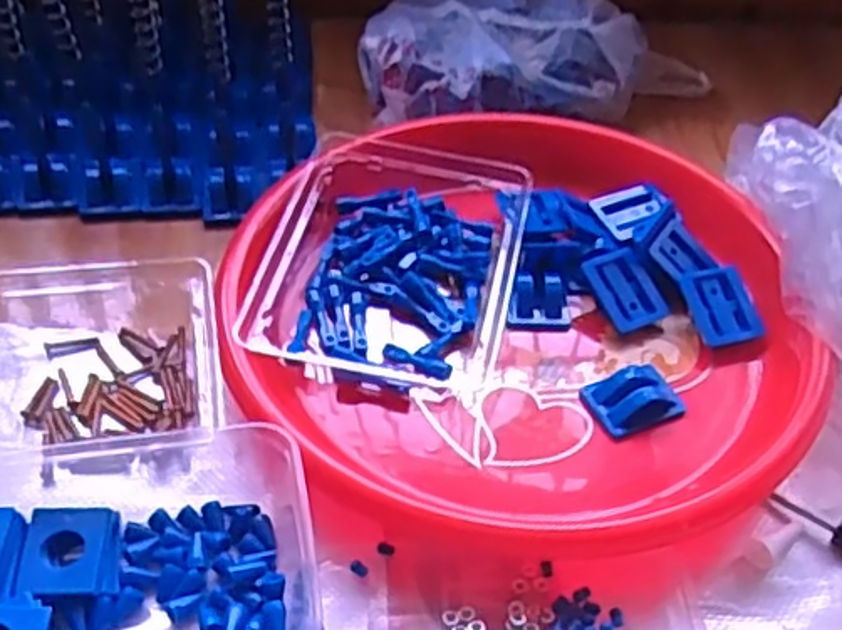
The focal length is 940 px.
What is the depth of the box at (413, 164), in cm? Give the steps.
Opposite edges: (260, 260), (509, 308)
Physical span: about 13.3 cm
Apparent span = sqrt((509 - 260)^2 + (308 - 260)^2) = 254 px
Depth = focal length * physical span / apparent span = 940 * 13.3 / 254 = 49.2 cm
